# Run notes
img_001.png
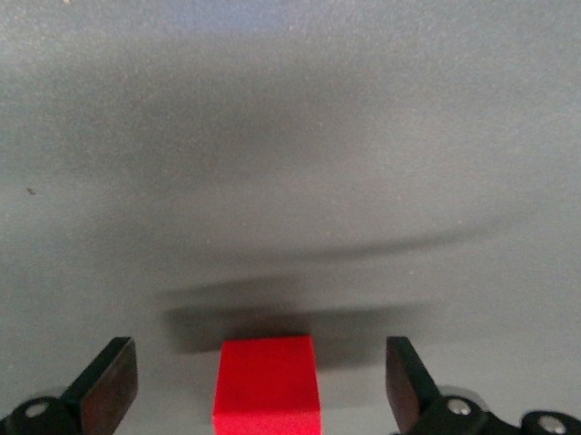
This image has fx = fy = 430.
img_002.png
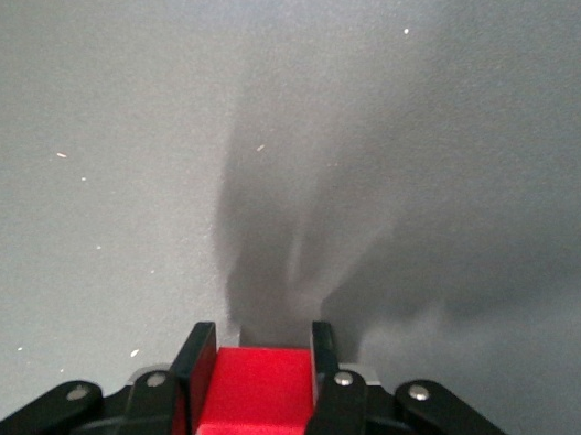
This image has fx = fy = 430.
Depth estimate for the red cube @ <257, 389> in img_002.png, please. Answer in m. ~0.137 m.
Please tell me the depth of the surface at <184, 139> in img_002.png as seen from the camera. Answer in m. ~0.156 m.
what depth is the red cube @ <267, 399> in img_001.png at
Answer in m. ~0.138 m.
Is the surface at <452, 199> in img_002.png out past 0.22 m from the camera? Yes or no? No.
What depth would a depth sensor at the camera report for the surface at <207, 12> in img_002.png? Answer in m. ~0.144 m.
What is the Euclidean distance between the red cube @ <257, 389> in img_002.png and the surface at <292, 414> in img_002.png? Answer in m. ~0.015 m.
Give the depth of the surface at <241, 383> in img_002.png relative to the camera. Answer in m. ~0.139 m.
